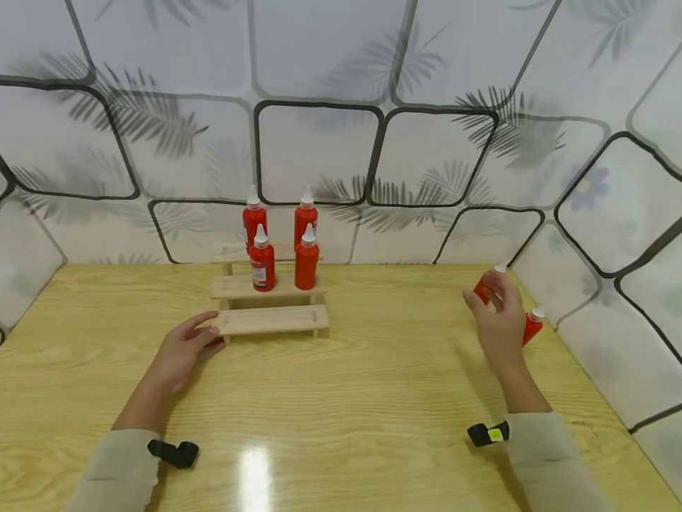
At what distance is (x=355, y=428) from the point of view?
50.3 cm

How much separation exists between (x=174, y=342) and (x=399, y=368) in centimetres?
36.6

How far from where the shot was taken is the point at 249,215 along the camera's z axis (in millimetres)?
538

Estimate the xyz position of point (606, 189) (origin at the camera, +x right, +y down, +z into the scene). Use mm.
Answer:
(435, -121, 579)

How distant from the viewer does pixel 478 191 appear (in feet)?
2.161

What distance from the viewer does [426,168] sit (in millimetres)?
595

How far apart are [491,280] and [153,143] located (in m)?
0.564

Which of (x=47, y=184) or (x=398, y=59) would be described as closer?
(x=398, y=59)

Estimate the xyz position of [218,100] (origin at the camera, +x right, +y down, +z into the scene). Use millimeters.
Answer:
(-168, -237, 462)

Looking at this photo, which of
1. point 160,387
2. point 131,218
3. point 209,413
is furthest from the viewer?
point 131,218

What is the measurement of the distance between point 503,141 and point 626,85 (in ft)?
0.584

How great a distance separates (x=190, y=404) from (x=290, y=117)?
491 millimetres

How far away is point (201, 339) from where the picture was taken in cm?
52.1

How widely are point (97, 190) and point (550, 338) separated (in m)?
0.863

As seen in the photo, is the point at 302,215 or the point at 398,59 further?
the point at 302,215

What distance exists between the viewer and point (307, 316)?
59.6 cm

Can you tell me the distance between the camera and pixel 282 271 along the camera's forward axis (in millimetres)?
606

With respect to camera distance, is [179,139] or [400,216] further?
[400,216]

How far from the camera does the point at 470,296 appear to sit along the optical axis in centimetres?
51.5

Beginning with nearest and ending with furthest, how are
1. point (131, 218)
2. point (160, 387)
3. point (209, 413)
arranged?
point (160, 387) → point (209, 413) → point (131, 218)

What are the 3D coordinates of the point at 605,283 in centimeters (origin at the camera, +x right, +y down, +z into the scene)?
(42.9, 4.9, 57.4)

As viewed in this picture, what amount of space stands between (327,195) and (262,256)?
7.03 inches

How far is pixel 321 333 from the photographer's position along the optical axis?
617 millimetres
